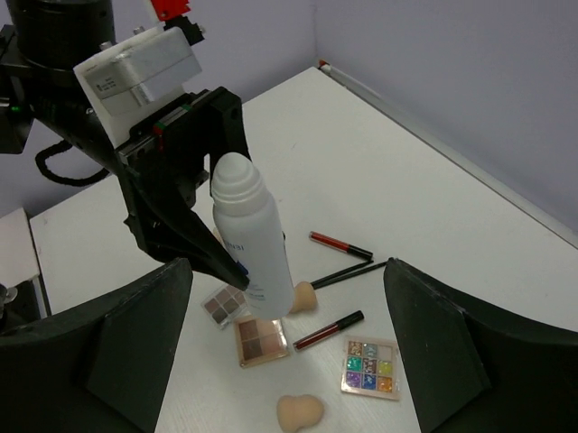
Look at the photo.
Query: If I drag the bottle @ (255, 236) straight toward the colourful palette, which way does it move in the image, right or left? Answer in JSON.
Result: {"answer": "right"}
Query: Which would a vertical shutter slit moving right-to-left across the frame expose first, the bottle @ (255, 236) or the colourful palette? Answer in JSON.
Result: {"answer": "the colourful palette"}
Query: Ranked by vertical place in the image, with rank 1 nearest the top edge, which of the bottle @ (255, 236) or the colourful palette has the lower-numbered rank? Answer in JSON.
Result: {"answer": "the bottle"}
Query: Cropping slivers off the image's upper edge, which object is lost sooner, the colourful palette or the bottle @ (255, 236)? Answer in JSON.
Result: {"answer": "the bottle"}
